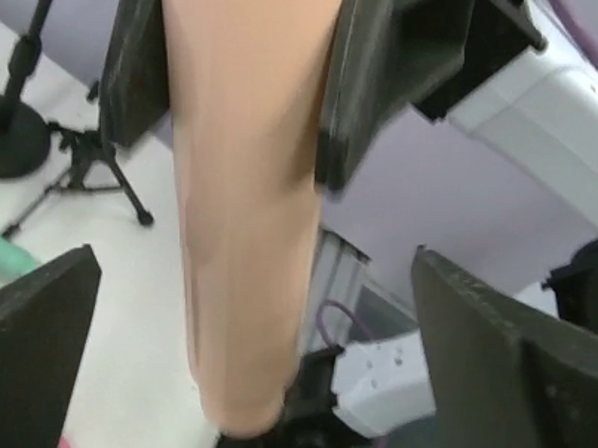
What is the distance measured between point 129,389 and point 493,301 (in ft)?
1.662

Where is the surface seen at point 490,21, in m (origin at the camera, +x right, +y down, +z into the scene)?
(0.075, -0.079, 0.225)

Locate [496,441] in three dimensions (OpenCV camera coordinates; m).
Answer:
(0.032, 0.035, 0.097)

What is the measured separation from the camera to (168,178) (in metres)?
0.713

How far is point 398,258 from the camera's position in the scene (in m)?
0.815

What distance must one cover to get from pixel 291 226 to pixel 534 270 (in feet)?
2.309

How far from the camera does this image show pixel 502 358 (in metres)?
0.093

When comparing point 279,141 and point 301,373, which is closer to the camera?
point 279,141

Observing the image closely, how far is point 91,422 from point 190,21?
1.642 ft

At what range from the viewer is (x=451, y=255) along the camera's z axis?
781mm

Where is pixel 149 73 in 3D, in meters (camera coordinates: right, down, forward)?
(-0.027, -0.027, 0.104)

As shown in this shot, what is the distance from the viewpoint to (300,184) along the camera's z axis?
0.378 ft

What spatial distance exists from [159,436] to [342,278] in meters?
0.332

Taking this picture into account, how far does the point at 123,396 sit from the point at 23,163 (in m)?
0.261

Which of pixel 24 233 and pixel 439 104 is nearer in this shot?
pixel 439 104

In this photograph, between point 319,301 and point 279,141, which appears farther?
point 319,301

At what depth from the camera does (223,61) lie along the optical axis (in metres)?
0.096

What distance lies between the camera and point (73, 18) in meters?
0.701

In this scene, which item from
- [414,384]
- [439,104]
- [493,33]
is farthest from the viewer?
[414,384]

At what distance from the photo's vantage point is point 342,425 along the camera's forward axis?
490mm

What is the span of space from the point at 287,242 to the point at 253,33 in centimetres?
4.7

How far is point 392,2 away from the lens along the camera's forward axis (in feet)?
0.324

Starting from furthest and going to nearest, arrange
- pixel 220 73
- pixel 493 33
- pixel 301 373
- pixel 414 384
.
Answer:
pixel 301 373 > pixel 414 384 > pixel 493 33 > pixel 220 73
